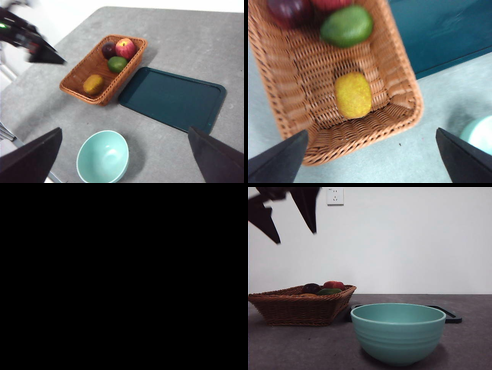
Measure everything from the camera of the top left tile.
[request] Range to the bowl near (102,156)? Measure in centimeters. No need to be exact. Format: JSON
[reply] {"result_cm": 43}
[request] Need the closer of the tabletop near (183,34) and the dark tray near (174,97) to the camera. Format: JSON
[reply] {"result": "dark tray"}
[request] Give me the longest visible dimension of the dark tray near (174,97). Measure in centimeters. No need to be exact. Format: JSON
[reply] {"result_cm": 27}
